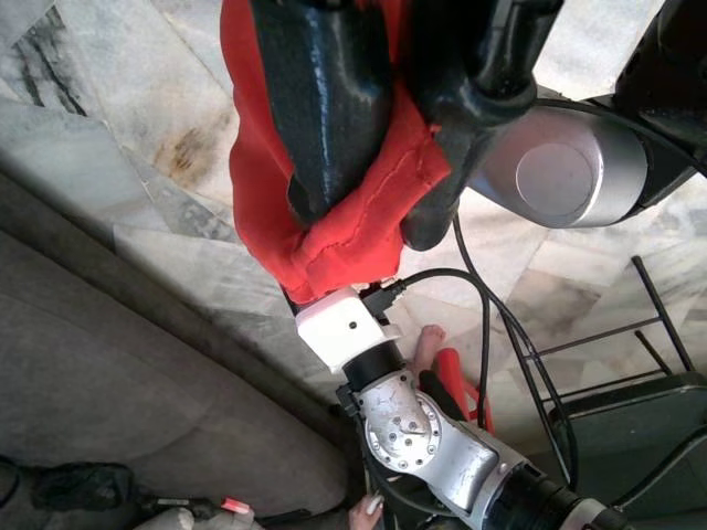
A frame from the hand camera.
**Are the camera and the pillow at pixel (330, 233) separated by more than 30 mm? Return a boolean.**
True

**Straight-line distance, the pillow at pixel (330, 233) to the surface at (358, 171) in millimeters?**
12 mm

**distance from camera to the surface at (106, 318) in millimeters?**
926 mm

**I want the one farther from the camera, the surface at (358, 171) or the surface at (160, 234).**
The surface at (160, 234)

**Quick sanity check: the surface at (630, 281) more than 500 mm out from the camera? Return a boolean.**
True

